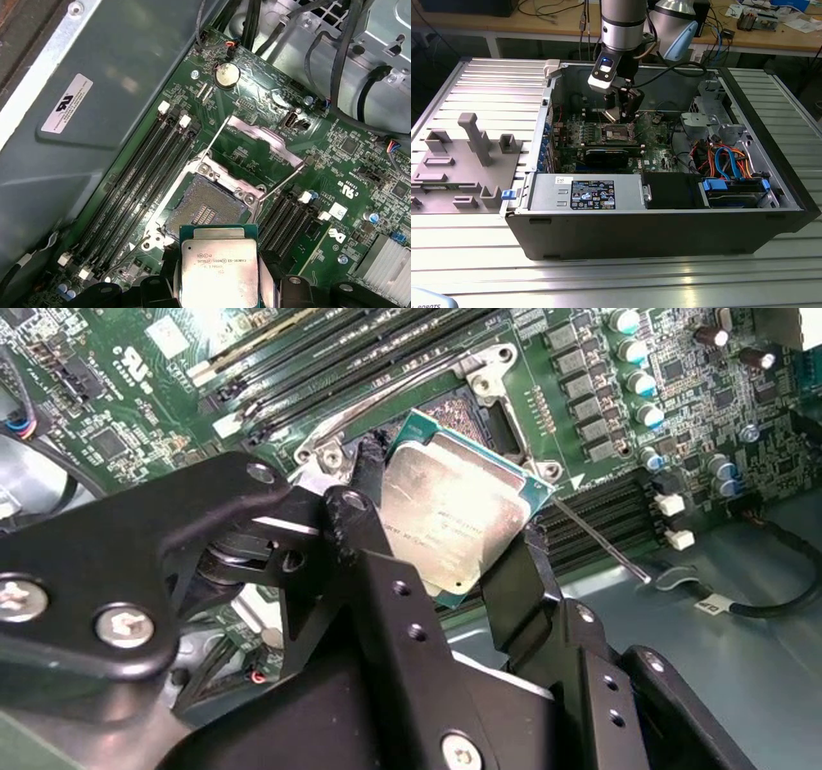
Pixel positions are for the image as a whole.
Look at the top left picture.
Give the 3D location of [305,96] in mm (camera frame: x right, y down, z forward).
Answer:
(87, -50, 231)

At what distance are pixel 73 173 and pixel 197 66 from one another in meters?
0.133

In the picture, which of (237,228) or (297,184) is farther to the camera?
(297,184)

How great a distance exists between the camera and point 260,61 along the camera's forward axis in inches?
9.15

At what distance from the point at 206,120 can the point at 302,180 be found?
0.321 feet

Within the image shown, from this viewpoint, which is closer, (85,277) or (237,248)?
(237,248)

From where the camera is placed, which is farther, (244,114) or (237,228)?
(244,114)

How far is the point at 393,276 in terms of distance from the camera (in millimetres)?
220

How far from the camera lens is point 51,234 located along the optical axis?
210 millimetres

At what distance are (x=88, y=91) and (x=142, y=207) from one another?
0.407 feet

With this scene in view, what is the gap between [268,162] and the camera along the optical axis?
0.757ft

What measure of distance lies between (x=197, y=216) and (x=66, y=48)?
0.563 ft

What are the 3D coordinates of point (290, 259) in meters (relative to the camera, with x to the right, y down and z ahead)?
(0.070, 0.087, 0.218)

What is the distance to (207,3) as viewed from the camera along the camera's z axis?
0.209m

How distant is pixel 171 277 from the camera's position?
117mm

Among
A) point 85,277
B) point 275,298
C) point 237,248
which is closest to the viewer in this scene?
point 275,298

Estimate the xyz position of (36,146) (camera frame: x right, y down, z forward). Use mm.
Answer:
(-76, -3, 118)

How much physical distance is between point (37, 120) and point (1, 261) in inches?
4.40

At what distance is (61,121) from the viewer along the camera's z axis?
0.408 ft

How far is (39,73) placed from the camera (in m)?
0.082

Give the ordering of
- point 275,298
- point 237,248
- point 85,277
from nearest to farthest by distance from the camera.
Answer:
point 275,298
point 237,248
point 85,277

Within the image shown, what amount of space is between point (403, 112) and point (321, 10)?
0.120 meters

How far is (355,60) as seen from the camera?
247 millimetres
